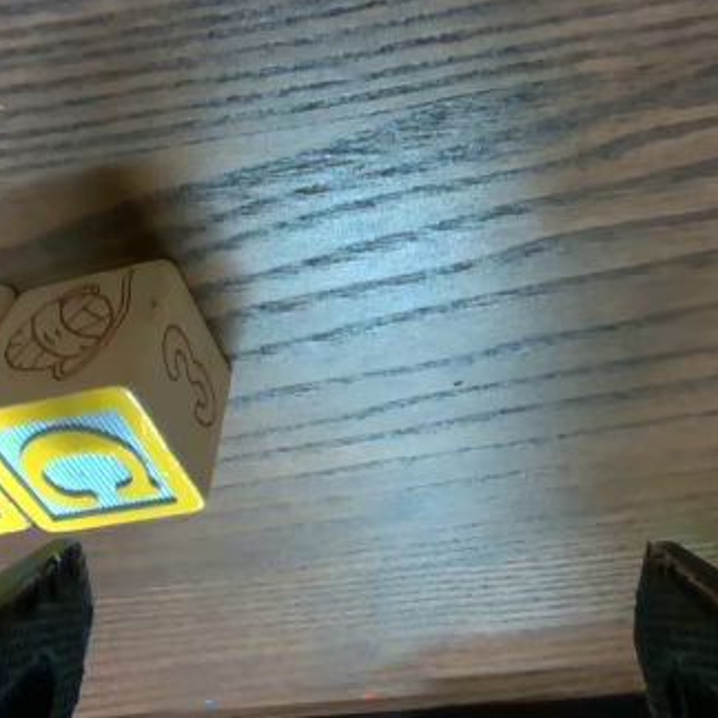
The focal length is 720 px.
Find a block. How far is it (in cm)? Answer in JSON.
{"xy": [87, 415], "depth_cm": 10.1}
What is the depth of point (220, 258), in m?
0.122
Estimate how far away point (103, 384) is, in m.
0.099
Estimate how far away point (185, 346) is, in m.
0.119
